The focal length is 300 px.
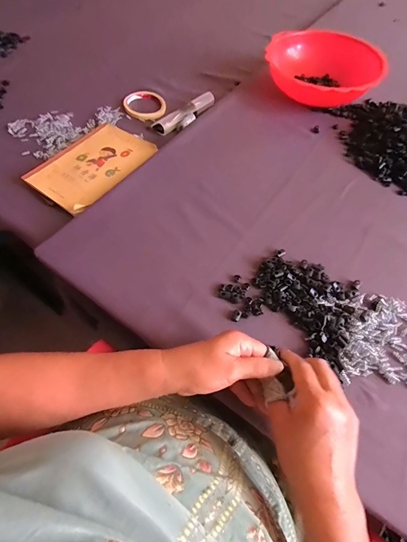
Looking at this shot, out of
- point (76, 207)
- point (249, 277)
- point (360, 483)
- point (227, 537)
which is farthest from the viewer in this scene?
point (76, 207)

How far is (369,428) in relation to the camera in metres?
0.341

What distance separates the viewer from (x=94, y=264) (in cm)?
43.9

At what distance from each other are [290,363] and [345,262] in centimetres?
23.0

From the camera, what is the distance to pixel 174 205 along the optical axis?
51.1 cm

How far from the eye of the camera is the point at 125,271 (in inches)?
17.09

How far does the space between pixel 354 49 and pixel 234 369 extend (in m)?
0.778

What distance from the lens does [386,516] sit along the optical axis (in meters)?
0.300

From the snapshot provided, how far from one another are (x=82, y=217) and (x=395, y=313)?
1.597 feet

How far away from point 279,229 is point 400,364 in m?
0.253

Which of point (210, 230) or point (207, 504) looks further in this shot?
point (210, 230)

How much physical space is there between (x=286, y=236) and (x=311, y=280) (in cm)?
9.2

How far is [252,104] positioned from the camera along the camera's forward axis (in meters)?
0.684

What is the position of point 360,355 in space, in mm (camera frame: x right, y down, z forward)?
(203, 110, 381)

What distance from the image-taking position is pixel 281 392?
0.304 metres

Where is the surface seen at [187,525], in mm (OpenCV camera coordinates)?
(-12, 181, 211)

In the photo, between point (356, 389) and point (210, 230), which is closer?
point (356, 389)

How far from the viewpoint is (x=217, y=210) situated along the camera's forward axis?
519 millimetres

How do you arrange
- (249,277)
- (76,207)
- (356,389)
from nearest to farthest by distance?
(356,389)
(249,277)
(76,207)

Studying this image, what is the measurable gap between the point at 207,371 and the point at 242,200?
0.337 meters

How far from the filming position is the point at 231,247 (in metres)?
0.475

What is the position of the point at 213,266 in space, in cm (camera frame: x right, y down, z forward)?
(1.6, -0.6, 45.2)

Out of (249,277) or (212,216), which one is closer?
(249,277)
